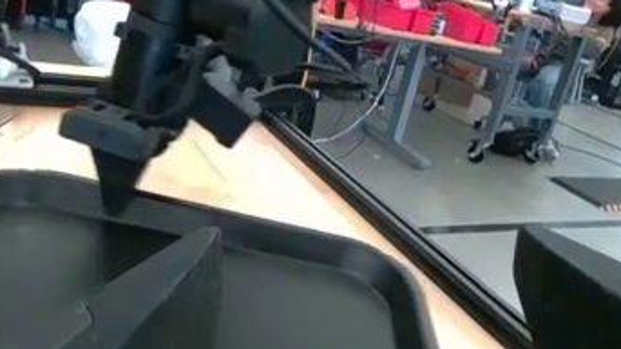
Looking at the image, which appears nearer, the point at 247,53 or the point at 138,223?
the point at 247,53

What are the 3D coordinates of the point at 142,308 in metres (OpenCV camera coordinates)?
(-0.021, 0.016, 0.073)

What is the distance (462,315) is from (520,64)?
318.0 cm

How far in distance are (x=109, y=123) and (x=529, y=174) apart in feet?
11.708

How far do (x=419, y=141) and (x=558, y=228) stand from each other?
1061 millimetres

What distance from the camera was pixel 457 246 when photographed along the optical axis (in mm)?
2455

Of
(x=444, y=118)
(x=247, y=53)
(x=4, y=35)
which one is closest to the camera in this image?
(x=247, y=53)

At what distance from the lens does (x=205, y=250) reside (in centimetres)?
9.3

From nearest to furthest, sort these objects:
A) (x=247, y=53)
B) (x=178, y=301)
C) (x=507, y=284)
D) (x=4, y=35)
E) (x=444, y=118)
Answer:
(x=178, y=301), (x=247, y=53), (x=4, y=35), (x=507, y=284), (x=444, y=118)

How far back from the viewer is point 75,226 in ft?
1.423

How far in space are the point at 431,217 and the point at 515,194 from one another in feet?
2.587

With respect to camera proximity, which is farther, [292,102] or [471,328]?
[292,102]

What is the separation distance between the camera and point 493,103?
353.2 centimetres

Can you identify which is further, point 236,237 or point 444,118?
point 444,118

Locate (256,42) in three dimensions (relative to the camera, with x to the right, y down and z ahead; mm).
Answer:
(-34, -83, 365)

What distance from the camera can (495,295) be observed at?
0.444 metres

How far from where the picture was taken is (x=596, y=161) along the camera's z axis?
4118 millimetres

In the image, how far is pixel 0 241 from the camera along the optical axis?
396 mm

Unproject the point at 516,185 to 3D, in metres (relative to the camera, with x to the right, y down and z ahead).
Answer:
(1.173, 0.060, 3.338)

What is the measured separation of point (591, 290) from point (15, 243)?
39.6cm

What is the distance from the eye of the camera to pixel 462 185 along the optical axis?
313.5cm

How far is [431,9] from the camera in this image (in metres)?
2.949

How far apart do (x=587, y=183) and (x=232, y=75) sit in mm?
3701
